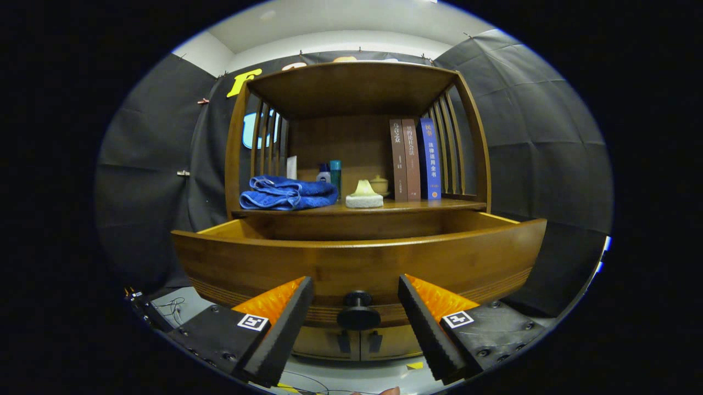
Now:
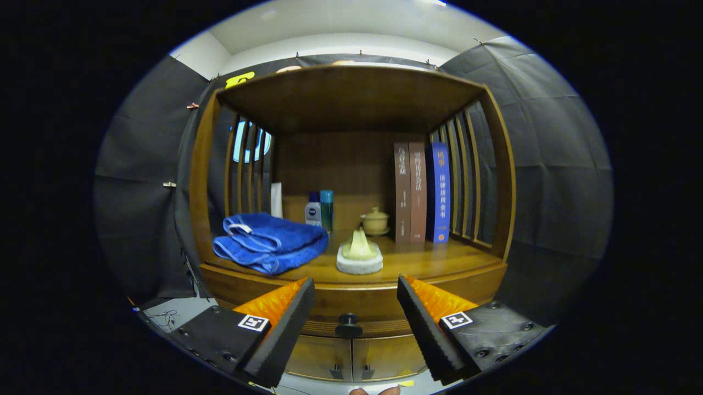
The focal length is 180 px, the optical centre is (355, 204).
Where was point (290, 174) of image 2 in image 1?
[303, 152]
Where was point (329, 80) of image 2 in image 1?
[335, 74]
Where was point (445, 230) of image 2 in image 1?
[437, 188]
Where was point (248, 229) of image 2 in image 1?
[272, 182]
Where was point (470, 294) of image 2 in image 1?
[461, 229]
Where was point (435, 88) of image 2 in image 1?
[421, 76]
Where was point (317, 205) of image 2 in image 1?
[327, 174]
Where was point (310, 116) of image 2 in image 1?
[320, 101]
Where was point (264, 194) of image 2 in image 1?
[282, 167]
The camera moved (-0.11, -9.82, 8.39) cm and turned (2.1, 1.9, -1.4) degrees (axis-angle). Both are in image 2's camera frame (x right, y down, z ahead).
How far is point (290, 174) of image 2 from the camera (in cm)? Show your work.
Match in image 1: (303, 152)
Lens distortion: too large to triangulate
Depth by eye ≈ 55.0 cm
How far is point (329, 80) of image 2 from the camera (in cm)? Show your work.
Match in image 1: (335, 74)
Lens distortion: too large to triangulate
Depth by eye ≈ 25.1 cm
